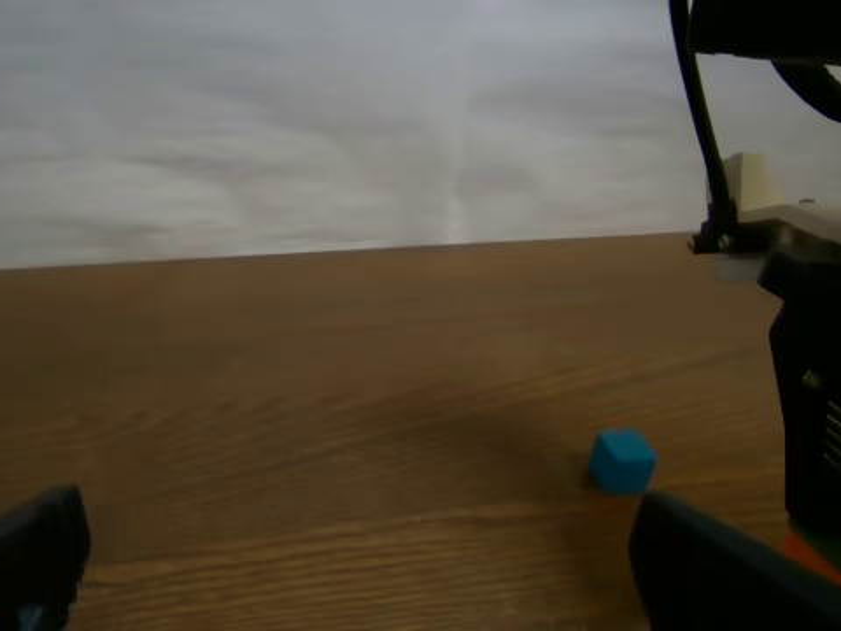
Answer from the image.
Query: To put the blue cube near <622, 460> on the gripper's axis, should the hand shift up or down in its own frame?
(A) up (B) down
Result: (B)
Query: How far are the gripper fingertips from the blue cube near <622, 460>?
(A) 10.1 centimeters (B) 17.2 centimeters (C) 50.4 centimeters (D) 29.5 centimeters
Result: (D)
